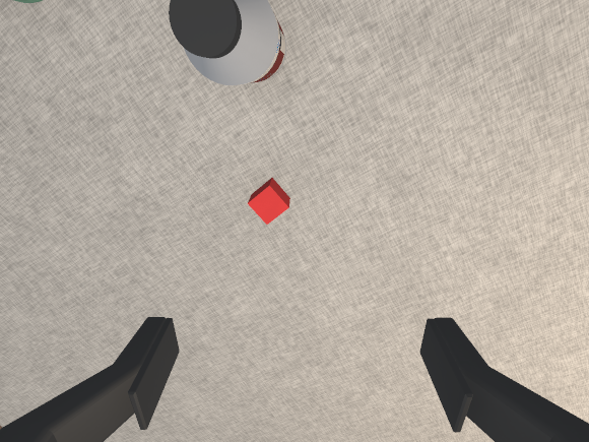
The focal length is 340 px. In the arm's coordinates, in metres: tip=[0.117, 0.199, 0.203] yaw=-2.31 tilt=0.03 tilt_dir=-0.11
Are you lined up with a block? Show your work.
Block: pixel (269, 201)
Where the gripper would land: (303, 156)
Gap right in the picture ≈ -0.033 m
Gap up in the picture ≈ -0.038 m
Picture right, in the arm's axes = (cos(yaw), sin(yaw)) = (cos(-2.31), sin(-2.31)) = (-0.674, -0.739)
Picture up, in the arm's axes = (-sin(yaw), cos(yaw)) = (0.739, -0.674)
Move = gap right * picture right + gap up * picture up = -0.033 * (-0.674, -0.739) + (-0.038) * (0.739, -0.674) = (-0.006, 0.050) m
Goal = tip + move = (0.117, 0.199) + (-0.006, 0.050) = (0.111, 0.249) m
Length of the move = sqrt((-0.006)^2 + 0.050^2) = 0.050 m
Lined up (within 0.02 m)? 0.050 >= 0.02, so no
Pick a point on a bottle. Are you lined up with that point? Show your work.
Bottle: pixel (220, 34)
Where the gripper would land: (303, 156)
Gap right in the picture ≈ -0.036 m
Gap up in the picture ≈ 0.093 m
Picture right, in the arm's axes = (cos(yaw), sin(yaw)) = (cos(-2.31), sin(-2.31)) = (-0.674, -0.739)
Picture up, in the arm's axes = (-sin(yaw), cos(yaw)) = (0.739, -0.674)
Move = gap right * picture right + gap up * picture up = -0.036 * (-0.674, -0.739) + 0.093 * (0.739, -0.674) = (0.093, -0.036) m
Goal = tip + move = (0.117, 0.199) + (0.093, -0.036) = (0.210, 0.163) m
Length of the move = sqrt(0.093^2 + (-0.036)^2) = 0.100 m
Lined up (within 0.02 m)? 0.100 >= 0.02, so no
